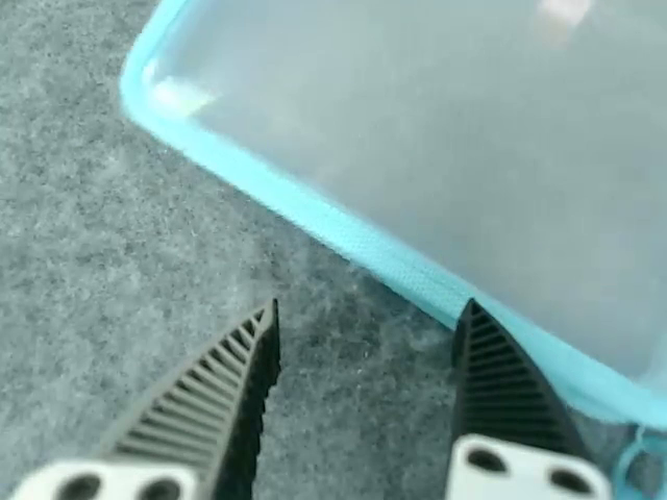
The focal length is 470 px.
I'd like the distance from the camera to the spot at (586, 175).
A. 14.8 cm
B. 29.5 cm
A.
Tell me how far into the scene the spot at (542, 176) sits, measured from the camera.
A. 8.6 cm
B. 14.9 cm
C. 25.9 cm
B.
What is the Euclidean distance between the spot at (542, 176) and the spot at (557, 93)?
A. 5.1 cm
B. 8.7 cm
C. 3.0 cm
C.
